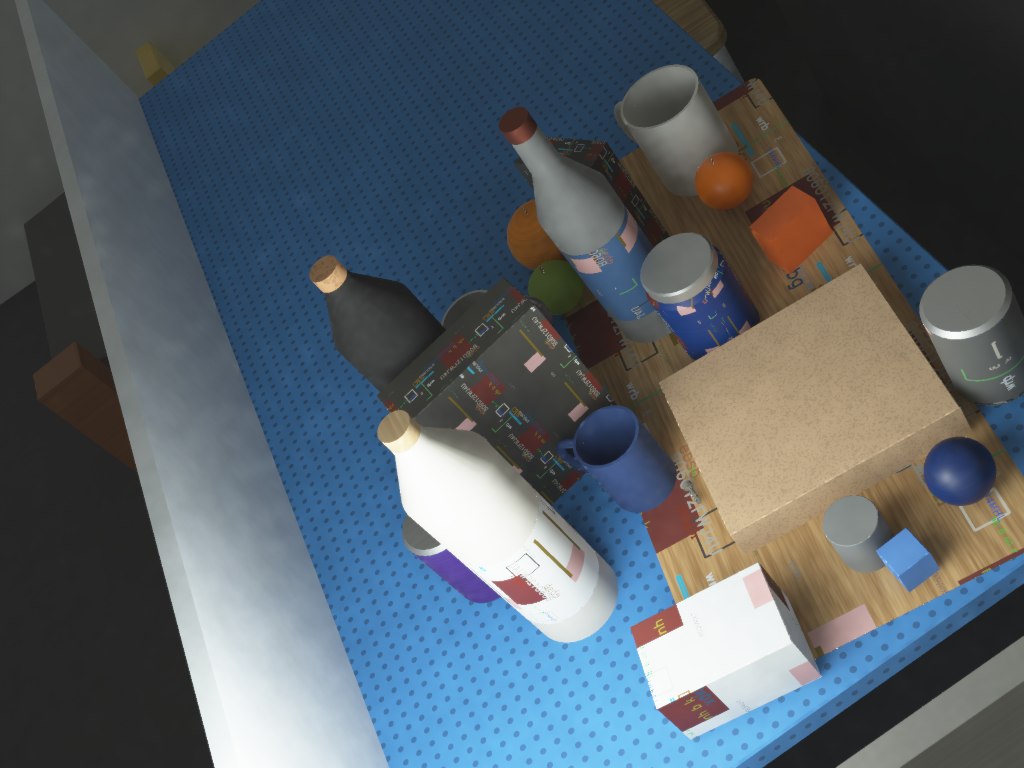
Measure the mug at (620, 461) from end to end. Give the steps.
Physical size ~ 10.6 cm
Endpoints: (584, 420), (658, 505)
Size in the image = sqrt((658 - 584)**2 + (505 - 420)**2) = 113 px
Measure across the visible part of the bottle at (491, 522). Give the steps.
Physical size ~ 8.5 cm
Endpoints: (457, 557), (530, 485)
Size in the image = sqrt((530 - 457)**2 + (557 - 485)**2) = 103 px
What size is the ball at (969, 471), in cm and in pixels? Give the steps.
Physical size ~ 5.5 cm
Endpoints: (924, 471), (995, 471)
Size in the image = 995 - 924 = 71 px
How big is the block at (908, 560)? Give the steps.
Physical size ~ 4.1 cm
Endpoints: (892, 539), (924, 580)
Size in the image = sqrt((924 - 892)**2 + (580 - 539)**2) = 52 px
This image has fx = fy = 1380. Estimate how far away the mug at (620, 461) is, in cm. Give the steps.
Distance from the camera = focal length * physical size / size in the image = 1380 * 10.6 / 113 = 129.5 cm
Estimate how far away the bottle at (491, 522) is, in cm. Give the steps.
Distance from the camera = focal length * physical size / size in the image = 1380 * 8.5 / 103 = 113.9 cm
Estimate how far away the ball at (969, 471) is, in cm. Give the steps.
Distance from the camera = focal length * physical size / size in the image = 1380 * 5.5 / 71 = 106.9 cm
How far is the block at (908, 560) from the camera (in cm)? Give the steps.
Distance from the camera = focal length * physical size / size in the image = 1380 * 4.1 / 52 = 108.8 cm
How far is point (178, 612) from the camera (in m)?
1.152
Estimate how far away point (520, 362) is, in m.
1.249
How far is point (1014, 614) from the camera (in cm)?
204.4
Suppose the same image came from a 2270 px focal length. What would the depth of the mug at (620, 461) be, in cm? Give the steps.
Distance from the camera = focal length * physical size / size in the image = 2270 * 10.6 / 113 = 212.9 cm
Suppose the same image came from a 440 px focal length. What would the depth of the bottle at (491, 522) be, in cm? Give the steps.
Distance from the camera = focal length * physical size / size in the image = 440 * 8.5 / 103 = 36.3 cm
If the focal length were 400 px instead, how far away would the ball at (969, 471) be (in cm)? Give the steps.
Distance from the camera = focal length * physical size / size in the image = 400 * 5.5 / 71 = 31.0 cm
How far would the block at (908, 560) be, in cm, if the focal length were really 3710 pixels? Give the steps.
Distance from the camera = focal length * physical size / size in the image = 3710 * 4.1 / 52 = 292.5 cm
